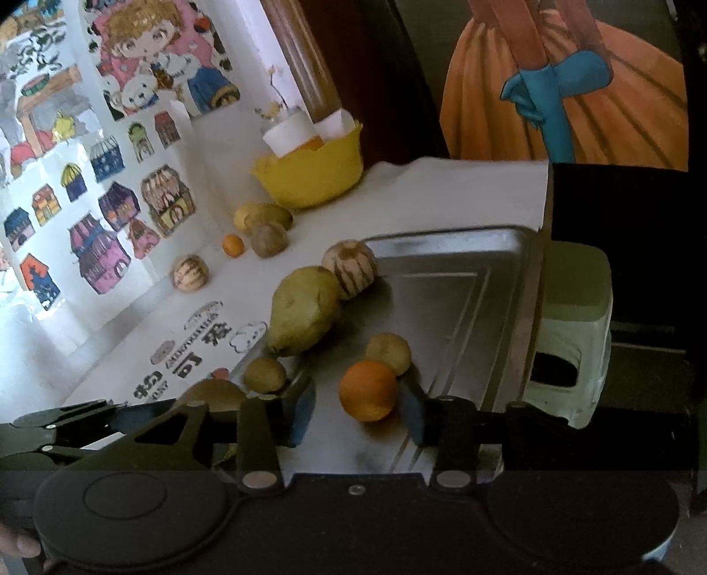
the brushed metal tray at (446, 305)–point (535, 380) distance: 541 mm.
